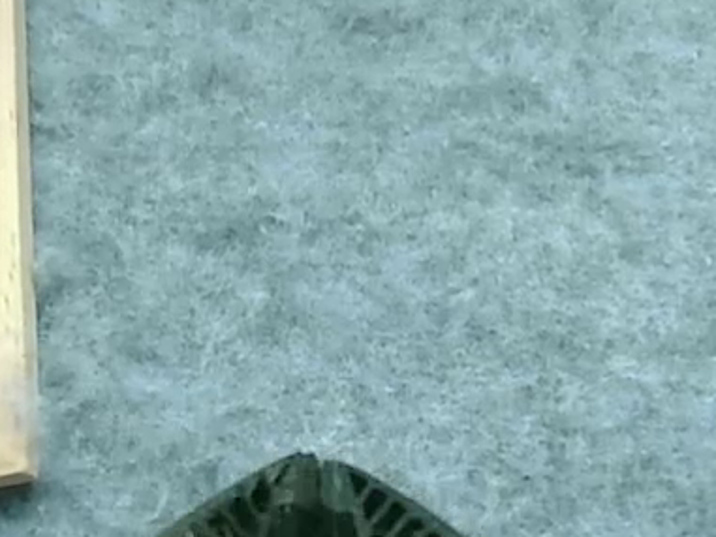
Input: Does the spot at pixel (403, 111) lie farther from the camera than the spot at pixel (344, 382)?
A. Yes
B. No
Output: A
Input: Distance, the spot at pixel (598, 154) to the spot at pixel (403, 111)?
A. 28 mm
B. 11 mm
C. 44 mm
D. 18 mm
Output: C
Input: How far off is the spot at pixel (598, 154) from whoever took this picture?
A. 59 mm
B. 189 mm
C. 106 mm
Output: B
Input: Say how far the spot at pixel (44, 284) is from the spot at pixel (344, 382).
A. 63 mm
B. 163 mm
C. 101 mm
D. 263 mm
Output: A
